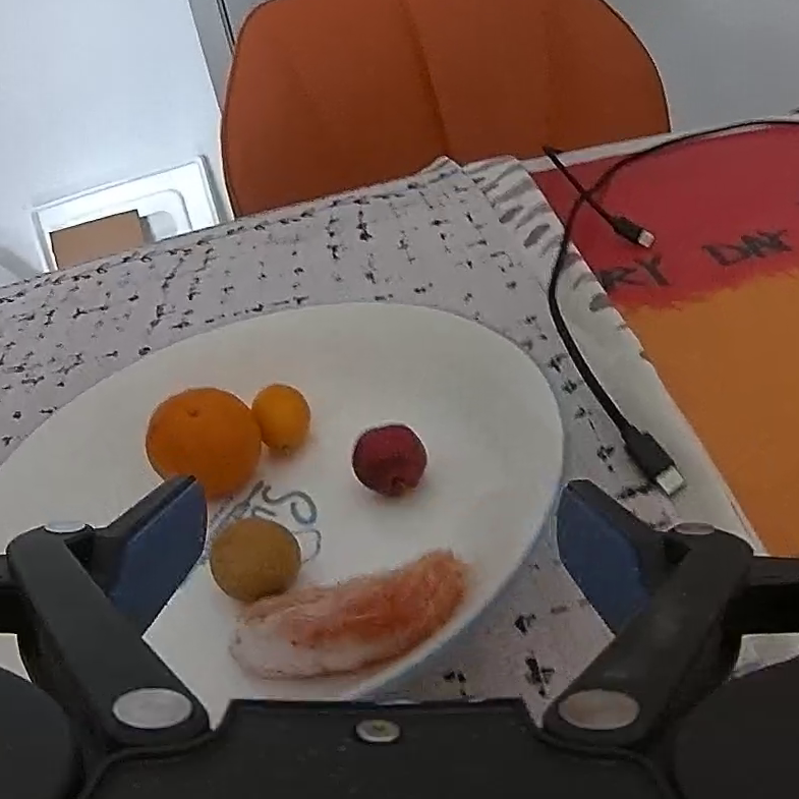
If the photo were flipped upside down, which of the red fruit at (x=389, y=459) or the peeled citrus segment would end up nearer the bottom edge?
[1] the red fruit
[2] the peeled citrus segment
1
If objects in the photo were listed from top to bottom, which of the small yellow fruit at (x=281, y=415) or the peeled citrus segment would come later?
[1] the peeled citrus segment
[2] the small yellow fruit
1
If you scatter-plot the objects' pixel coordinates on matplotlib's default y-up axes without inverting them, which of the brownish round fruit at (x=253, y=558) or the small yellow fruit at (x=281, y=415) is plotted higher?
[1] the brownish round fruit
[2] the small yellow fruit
1
